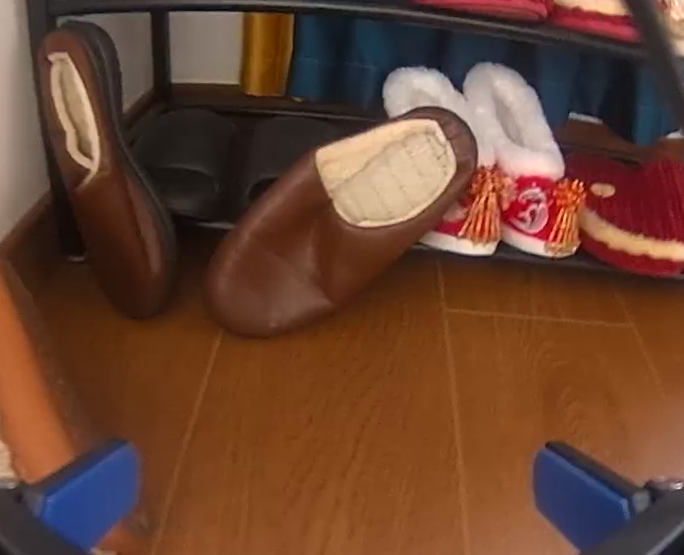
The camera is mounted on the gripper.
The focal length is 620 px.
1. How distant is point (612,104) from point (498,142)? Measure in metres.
0.347 m
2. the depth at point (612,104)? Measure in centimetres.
80.4 cm
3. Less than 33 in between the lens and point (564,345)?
yep
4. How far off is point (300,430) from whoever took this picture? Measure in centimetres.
43.3 cm
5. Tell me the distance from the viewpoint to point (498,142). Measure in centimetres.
58.0 cm
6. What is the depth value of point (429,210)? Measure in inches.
18.9 in
